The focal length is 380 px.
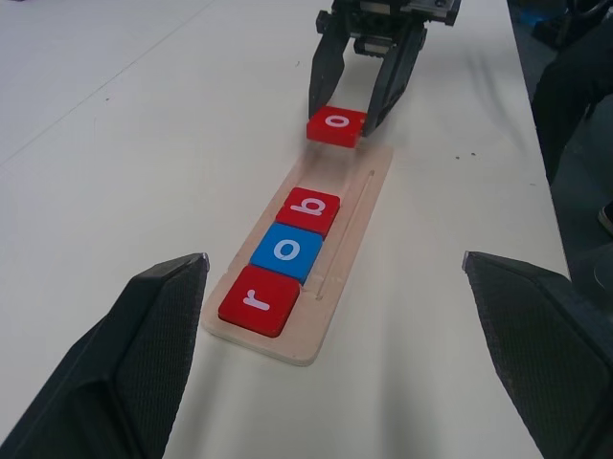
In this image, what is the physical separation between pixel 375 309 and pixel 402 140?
149mm

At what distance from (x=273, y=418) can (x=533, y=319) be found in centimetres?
12.3

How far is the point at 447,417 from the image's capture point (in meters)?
0.16

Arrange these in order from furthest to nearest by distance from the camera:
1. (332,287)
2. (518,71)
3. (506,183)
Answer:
1. (518,71)
2. (506,183)
3. (332,287)

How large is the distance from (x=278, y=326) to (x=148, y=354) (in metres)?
0.12

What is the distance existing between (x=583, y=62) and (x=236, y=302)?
1080mm

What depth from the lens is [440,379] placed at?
0.17 meters

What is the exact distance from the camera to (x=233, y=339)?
7.21 inches

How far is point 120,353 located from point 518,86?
1.253ft

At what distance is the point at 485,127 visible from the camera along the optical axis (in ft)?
0.97

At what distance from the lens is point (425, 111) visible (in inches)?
12.27

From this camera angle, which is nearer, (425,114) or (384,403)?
(384,403)

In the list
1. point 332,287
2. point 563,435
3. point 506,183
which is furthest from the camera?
point 506,183

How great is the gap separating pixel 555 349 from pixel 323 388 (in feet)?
0.39

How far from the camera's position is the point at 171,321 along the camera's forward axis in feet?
0.25

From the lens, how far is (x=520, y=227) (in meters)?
0.23

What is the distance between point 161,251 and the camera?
0.22 metres

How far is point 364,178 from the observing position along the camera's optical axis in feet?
0.84

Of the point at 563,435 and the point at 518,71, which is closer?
the point at 563,435

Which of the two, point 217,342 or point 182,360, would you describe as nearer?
point 182,360

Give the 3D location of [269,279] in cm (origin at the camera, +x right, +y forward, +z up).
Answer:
(-2.0, 19.8, -2.5)

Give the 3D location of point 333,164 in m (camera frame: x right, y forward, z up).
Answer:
(0.019, 0.267, 0.048)

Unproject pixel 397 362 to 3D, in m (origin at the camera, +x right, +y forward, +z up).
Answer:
(0.043, 0.175, -0.062)
